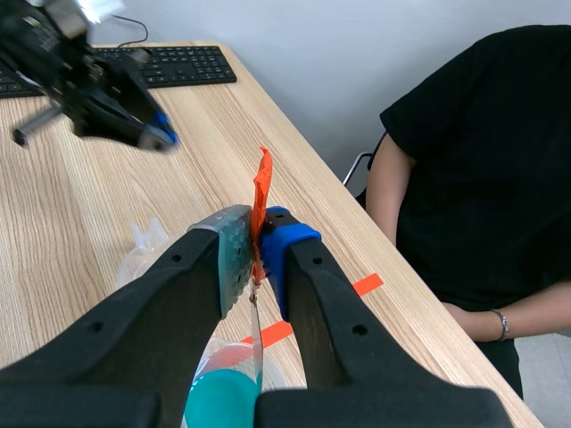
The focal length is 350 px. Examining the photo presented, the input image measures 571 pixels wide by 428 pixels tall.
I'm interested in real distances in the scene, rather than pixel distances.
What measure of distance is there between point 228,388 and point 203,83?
576mm

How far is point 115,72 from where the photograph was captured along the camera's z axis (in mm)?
312

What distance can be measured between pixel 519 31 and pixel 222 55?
0.562 m

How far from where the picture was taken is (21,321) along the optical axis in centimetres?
36.3

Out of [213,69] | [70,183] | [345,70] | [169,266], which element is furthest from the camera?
[345,70]

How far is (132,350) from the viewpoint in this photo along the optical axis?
0.065 meters

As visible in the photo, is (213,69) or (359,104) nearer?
(213,69)

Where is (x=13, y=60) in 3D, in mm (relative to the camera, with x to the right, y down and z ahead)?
(-231, -127, 287)

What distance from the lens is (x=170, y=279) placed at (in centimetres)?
7.8

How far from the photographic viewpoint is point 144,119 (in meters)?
0.332

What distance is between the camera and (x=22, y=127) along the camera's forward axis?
264 millimetres

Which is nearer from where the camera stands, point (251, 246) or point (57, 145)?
point (251, 246)

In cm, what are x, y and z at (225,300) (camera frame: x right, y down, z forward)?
(-2.1, 2.9, 11.2)

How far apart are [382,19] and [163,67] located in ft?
1.525

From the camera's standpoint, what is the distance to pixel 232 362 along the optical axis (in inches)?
15.28

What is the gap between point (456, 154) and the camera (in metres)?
0.617

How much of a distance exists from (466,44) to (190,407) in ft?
2.724

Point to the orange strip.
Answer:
(261, 189)
